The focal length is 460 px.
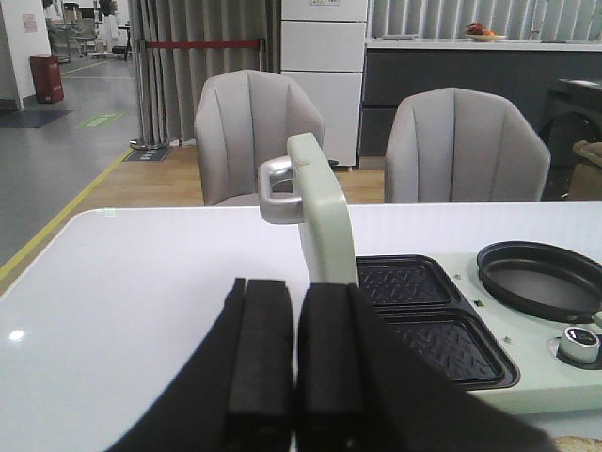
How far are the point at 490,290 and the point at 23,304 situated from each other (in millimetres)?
612

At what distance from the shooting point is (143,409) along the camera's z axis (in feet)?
1.540

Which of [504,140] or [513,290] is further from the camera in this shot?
[504,140]

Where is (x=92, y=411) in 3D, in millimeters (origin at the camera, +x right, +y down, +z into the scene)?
(-209, 207, 465)

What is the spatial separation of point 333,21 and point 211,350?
3309mm

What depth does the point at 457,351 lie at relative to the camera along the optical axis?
0.477 metres

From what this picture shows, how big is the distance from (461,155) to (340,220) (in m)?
1.216

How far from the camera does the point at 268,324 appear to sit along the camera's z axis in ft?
0.313

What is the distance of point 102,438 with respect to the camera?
1.434ft

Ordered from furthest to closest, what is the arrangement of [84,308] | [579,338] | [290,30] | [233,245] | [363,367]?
[290,30] > [233,245] > [84,308] > [579,338] > [363,367]

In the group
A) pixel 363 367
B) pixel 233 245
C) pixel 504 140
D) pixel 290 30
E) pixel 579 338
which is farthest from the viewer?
pixel 290 30

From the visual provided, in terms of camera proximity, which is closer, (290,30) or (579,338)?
(579,338)

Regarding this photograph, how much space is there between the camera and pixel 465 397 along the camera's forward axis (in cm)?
7.3

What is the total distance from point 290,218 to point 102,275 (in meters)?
0.438

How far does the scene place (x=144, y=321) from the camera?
0.601 metres

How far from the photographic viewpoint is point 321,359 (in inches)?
3.47

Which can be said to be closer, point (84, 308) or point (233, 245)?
point (84, 308)

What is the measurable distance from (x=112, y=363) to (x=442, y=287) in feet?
1.321

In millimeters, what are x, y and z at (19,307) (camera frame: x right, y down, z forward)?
(-379, 137, 625)

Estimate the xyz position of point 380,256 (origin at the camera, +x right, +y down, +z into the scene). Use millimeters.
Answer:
(110, 72, 647)

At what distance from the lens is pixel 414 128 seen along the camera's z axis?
55.63 inches

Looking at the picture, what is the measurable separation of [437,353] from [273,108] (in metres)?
1.423

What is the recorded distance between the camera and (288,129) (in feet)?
5.838
